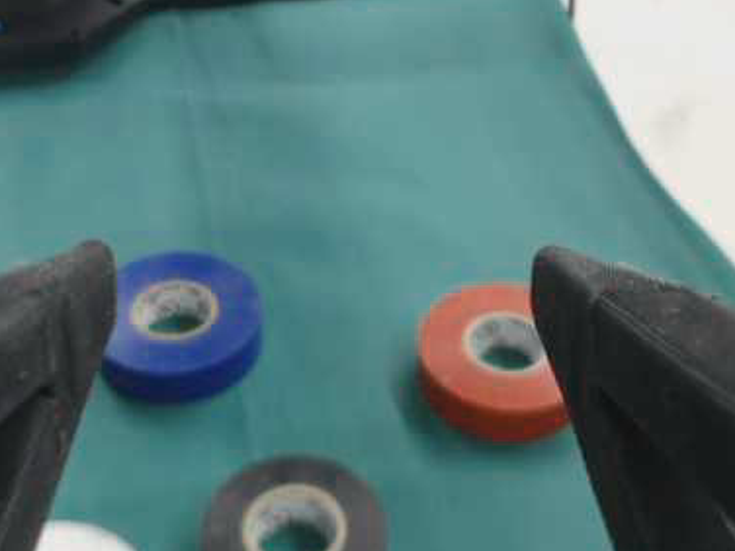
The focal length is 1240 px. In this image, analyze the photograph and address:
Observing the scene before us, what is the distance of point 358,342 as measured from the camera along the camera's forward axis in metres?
0.55

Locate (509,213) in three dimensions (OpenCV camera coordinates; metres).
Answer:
(0.070, -0.031, 0.619)

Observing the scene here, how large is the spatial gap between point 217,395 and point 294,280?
0.08m

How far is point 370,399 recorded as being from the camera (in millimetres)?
524

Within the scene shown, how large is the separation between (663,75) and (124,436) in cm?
183.8

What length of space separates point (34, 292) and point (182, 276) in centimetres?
41.6

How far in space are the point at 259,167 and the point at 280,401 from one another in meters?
0.16

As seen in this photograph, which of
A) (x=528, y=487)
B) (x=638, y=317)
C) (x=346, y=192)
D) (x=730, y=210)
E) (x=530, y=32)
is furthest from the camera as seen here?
(x=730, y=210)

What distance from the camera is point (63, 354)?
14.1cm

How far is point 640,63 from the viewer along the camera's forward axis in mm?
2209

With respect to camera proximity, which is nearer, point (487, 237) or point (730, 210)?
point (487, 237)

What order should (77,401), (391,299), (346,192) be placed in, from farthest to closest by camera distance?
(346,192) > (391,299) > (77,401)

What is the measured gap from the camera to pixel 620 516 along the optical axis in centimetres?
13.8

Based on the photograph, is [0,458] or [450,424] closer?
[0,458]

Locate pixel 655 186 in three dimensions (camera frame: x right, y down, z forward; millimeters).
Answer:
(147, -46, 640)

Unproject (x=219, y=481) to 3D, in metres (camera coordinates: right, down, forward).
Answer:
(-0.058, 0.080, 0.488)

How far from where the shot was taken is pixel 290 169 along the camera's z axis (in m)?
0.64

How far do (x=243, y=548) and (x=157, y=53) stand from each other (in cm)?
36.2

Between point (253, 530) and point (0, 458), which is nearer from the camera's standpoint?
point (0, 458)

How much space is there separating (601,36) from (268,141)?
1.73m

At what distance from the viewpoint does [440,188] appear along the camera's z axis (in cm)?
63.2

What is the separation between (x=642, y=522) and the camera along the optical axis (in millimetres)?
133

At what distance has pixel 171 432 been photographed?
505mm
